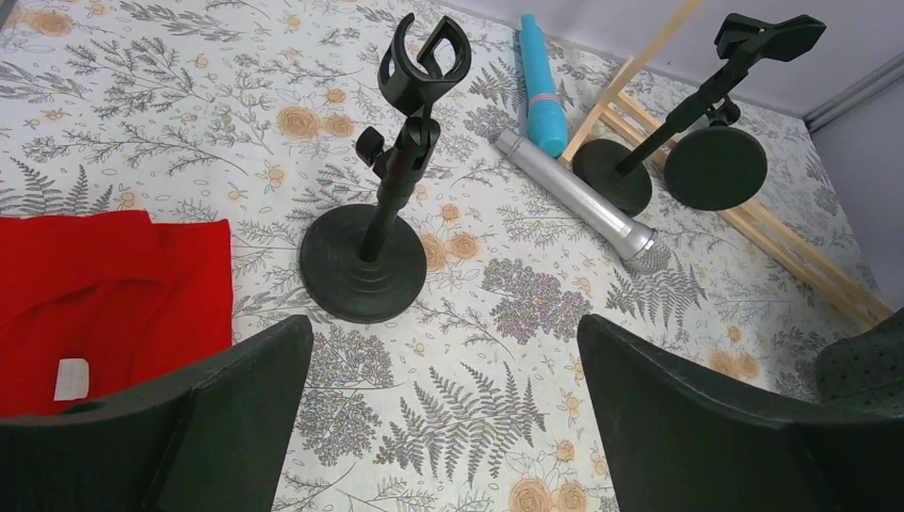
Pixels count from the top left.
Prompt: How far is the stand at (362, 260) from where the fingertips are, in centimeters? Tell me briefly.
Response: Looks like 25.5 centimeters.

